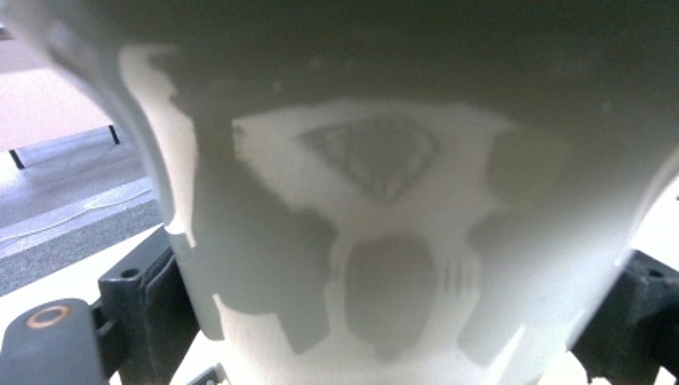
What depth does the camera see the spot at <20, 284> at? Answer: Around 115 cm.
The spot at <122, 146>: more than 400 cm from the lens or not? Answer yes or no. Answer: No.
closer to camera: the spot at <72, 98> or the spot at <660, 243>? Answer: The spot at <660, 243>.
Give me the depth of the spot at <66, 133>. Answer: Around 128 cm.
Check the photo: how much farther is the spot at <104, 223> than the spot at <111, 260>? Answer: Around 108 cm.
